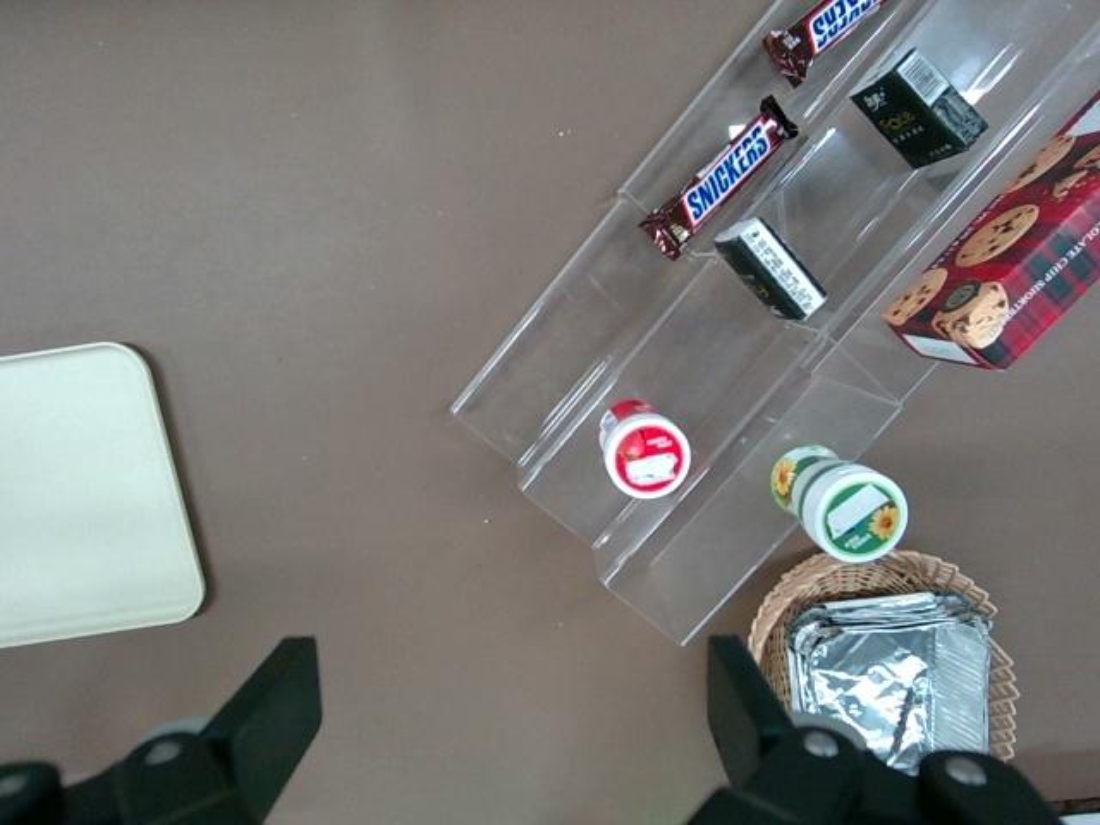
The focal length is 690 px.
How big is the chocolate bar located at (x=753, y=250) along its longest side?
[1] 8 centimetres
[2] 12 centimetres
1
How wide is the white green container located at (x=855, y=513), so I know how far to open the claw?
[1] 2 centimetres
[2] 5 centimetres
2
